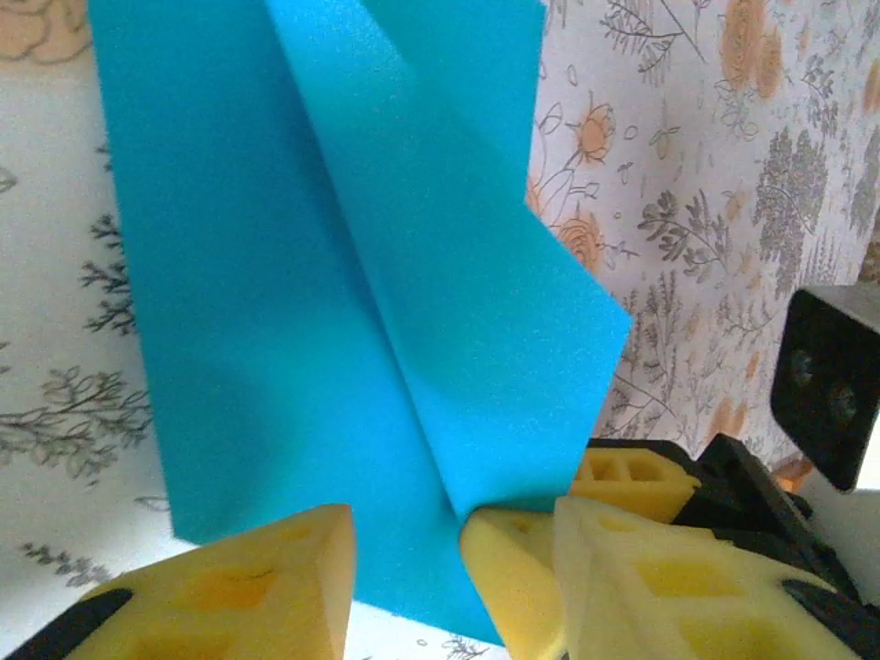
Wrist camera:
**Question:** Please give the horizontal and the vertical move that line up the jaws with the teal paper sheet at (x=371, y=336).
**Answer:** 0.7 inches to the left, then 0.9 inches up

**Question:** How far does the hand have to reach forward to get level with the teal paper sheet?
**Answer:** 1.2 inches

